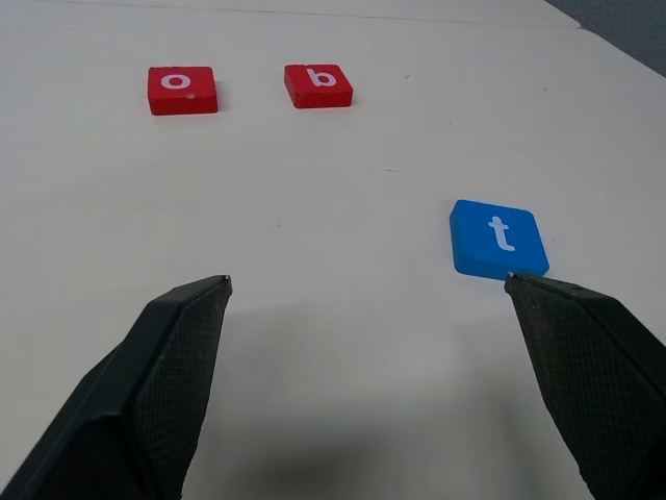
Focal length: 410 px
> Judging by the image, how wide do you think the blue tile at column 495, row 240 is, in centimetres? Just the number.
3.4
